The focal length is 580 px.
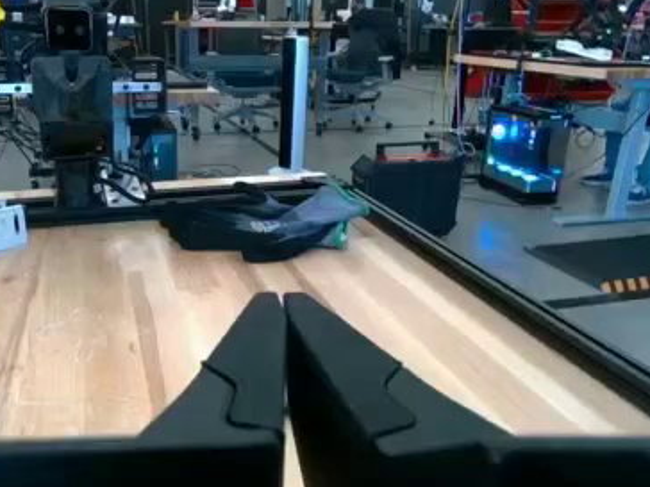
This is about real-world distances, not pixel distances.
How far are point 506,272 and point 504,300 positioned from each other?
2.116m

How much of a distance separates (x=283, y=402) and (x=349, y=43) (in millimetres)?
4618

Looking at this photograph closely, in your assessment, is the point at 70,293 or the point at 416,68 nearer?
the point at 70,293

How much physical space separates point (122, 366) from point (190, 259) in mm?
211

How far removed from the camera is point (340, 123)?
4721 millimetres

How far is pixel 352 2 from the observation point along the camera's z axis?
4.543 m

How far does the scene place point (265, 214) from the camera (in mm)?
709

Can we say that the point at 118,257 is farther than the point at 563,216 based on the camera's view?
No

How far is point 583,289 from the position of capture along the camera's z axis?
7.982 ft

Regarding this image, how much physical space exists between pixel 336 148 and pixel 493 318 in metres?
3.708

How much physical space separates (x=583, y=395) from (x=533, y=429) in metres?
0.061

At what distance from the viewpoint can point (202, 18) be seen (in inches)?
161.33

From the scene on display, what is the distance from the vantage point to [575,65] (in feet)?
10.264

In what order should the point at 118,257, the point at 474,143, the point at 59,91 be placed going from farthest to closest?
the point at 474,143, the point at 118,257, the point at 59,91

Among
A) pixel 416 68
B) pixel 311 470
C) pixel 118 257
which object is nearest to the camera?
pixel 311 470

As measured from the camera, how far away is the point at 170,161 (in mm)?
2752

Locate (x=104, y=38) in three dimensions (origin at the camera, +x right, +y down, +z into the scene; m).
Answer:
(-0.218, -0.204, 0.542)

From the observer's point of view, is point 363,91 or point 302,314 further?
point 363,91

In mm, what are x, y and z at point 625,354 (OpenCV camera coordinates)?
(212, 79, 453)

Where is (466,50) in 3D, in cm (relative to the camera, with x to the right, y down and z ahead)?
(90.6, -126.0, 391.5)

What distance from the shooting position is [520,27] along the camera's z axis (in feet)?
12.697

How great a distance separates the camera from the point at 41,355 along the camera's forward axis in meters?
0.417

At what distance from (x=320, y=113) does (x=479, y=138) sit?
1245 millimetres
